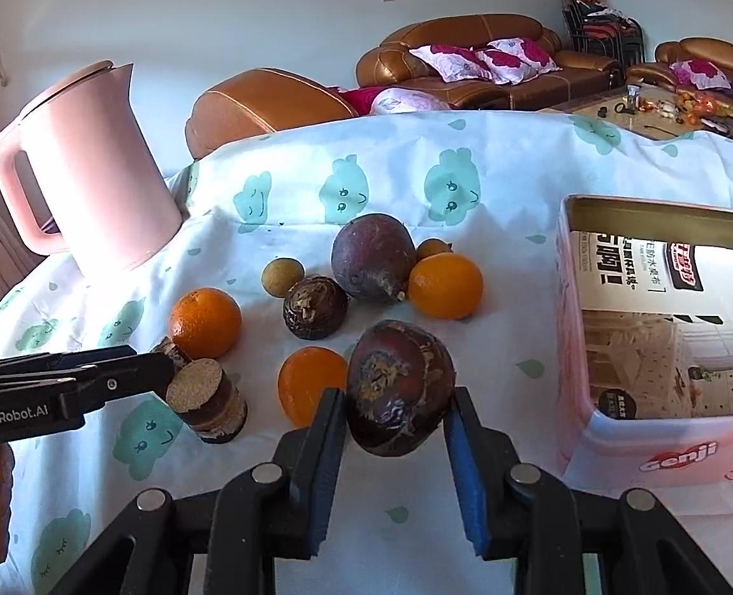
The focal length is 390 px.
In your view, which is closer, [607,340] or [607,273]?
[607,340]

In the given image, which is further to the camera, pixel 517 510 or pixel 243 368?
pixel 243 368

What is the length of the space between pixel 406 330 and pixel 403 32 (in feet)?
9.27

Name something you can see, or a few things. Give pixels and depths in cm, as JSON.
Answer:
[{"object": "pink kettle", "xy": [88, 178], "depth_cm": 30.1}, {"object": "pink tin box", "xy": [706, 420], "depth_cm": 8.2}, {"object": "dark brown round fruit", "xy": [400, 369], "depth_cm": 10.6}]

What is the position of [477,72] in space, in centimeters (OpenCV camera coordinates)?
(64.0, -134.5, 199.5)

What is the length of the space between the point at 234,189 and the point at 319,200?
101mm

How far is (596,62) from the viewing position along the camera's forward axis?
2.44 metres

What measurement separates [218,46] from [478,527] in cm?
249.7

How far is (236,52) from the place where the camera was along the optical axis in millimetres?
1910

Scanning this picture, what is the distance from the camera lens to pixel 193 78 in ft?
6.09

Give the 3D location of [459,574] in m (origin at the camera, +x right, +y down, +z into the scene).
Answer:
(0.031, 0.098, 0.111)

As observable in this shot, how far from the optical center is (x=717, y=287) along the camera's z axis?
170mm

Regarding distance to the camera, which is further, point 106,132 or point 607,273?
point 106,132

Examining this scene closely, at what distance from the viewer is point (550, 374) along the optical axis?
0.17 m

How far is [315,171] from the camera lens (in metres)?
0.33

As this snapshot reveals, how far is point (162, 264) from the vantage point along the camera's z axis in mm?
336

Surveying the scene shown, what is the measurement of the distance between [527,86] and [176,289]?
8.035ft

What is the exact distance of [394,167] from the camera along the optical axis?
0.30 meters
